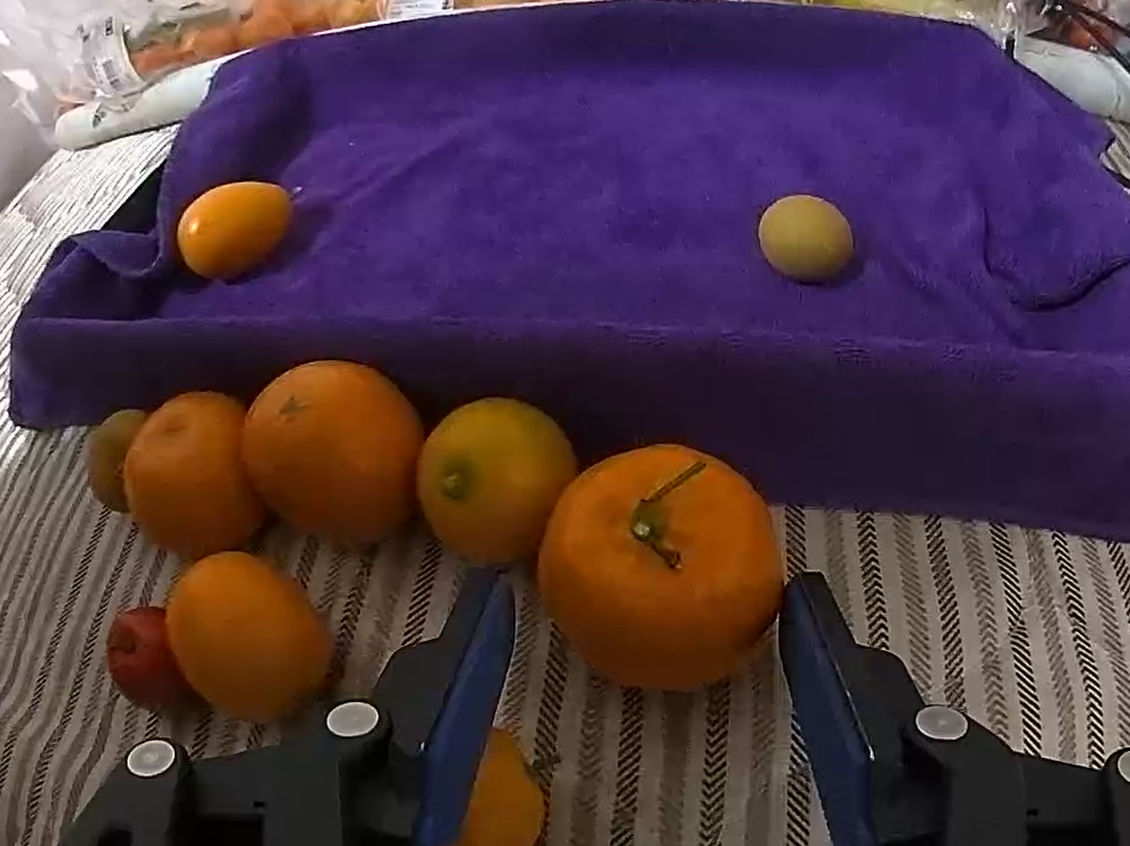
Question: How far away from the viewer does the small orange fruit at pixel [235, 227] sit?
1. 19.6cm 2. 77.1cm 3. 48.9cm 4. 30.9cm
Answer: 1. 19.6cm

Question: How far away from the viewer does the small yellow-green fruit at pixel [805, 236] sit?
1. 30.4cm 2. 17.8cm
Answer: 2. 17.8cm

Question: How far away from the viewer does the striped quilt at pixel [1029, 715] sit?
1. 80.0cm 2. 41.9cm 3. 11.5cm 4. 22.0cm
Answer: 3. 11.5cm

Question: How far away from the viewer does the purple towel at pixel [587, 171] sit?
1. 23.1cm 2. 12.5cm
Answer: 1. 23.1cm

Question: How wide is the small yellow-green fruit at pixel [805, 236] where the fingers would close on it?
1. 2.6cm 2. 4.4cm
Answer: 1. 2.6cm

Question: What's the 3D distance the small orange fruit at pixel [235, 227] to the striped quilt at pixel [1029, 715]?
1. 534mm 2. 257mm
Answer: 2. 257mm

